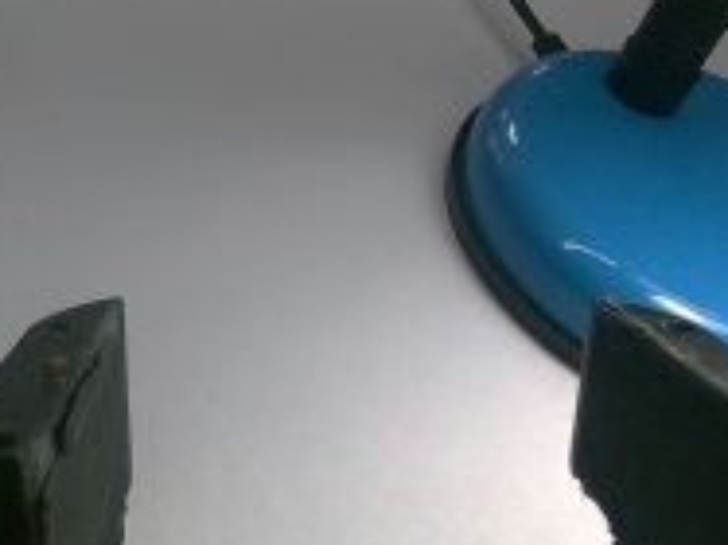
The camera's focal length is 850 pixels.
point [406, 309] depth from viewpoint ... 218 millimetres
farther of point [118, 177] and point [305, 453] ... point [118, 177]
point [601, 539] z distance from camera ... 187 millimetres
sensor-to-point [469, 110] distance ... 291 millimetres
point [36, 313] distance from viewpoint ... 184 millimetres
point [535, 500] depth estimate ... 189 millimetres
